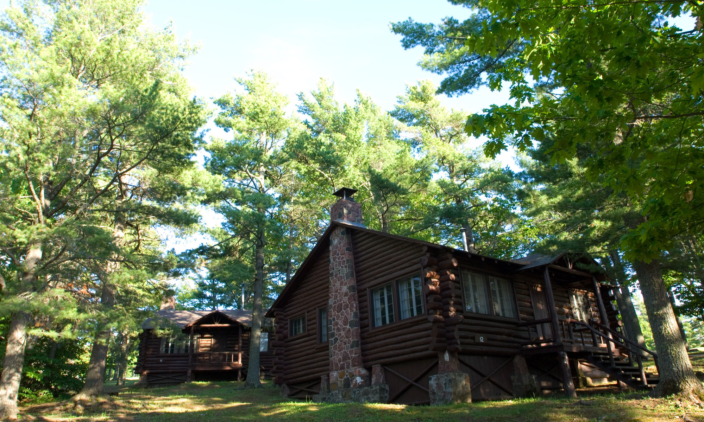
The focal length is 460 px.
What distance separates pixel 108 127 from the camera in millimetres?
14336

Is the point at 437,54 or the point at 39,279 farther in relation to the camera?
the point at 437,54

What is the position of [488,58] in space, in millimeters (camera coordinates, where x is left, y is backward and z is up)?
(-4398, -14750, 4896)

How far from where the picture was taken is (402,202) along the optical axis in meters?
27.7

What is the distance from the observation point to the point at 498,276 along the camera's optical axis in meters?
15.3

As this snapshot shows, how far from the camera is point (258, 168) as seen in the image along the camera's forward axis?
93.0 feet

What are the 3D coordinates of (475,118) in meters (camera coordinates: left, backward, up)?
(-1.60, -5.95, 1.20)

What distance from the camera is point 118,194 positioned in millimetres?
19812

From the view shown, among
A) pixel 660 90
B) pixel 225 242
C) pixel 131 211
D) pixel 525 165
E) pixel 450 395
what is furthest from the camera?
pixel 525 165

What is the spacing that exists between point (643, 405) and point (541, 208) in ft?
31.3

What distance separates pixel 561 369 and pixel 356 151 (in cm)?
1861

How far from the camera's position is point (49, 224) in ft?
49.3

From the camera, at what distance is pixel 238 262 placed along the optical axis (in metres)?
29.5

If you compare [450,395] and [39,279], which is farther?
[39,279]

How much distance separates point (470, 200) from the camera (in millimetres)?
26453

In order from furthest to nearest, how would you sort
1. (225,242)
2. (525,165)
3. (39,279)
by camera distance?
1. (525,165)
2. (225,242)
3. (39,279)

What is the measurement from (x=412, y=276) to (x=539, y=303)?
5.47 metres

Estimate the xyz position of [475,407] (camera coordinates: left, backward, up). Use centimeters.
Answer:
(-294, -1095, -469)

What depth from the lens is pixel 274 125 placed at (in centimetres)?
2947

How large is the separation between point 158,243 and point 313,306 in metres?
8.79

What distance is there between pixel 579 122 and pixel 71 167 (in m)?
15.4

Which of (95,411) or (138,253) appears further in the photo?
(138,253)

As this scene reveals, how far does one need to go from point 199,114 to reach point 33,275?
715 centimetres
